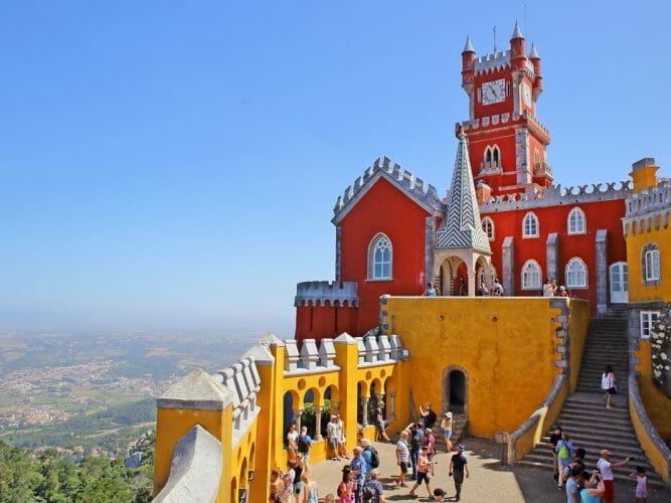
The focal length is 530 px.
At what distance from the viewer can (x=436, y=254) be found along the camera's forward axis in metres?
23.1

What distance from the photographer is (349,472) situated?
10.6 metres

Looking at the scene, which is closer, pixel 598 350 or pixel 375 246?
pixel 598 350

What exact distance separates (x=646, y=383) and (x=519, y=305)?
464 centimetres

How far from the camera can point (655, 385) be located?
672 inches

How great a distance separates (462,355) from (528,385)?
2.35 meters

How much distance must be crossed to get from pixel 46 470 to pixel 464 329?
53345 mm

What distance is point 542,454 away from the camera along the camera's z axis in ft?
51.0

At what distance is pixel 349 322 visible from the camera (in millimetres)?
25388

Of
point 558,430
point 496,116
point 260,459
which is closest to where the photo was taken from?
point 260,459

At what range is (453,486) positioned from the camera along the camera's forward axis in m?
13.5

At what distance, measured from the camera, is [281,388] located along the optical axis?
13.8 m

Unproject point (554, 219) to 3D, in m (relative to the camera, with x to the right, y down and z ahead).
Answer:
(10.66, -1.54, 25.91)

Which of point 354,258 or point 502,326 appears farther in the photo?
point 354,258

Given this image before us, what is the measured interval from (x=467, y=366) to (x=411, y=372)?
2.06 m

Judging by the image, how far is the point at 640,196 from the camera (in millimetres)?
18720

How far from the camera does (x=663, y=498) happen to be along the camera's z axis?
1303cm

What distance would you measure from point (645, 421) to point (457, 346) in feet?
19.8

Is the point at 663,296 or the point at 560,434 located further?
the point at 663,296

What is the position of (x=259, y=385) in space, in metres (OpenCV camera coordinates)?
(-1.75, 3.07, 12.22)

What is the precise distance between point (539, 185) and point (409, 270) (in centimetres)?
1318

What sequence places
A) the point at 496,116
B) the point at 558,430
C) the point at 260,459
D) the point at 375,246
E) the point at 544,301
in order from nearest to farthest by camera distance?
the point at 260,459, the point at 558,430, the point at 544,301, the point at 375,246, the point at 496,116

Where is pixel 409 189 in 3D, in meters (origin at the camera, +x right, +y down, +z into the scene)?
(3.41, -2.83, 24.41)
